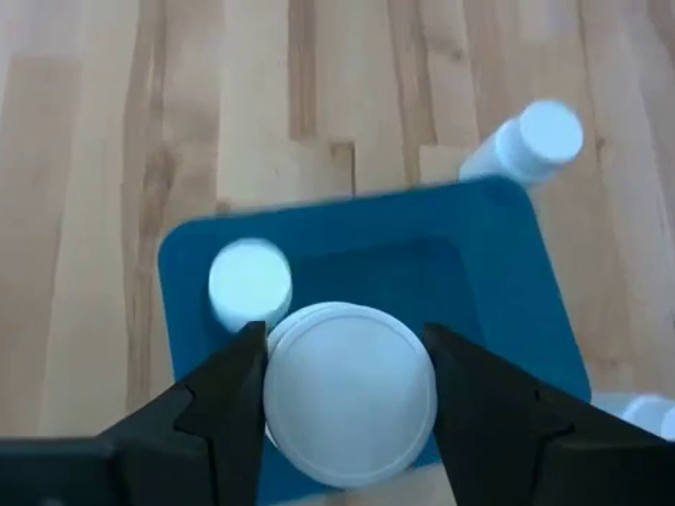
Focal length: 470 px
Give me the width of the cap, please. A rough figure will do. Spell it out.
thirty-four millimetres
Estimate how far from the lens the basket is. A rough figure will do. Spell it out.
two hundred eighty-eight millimetres
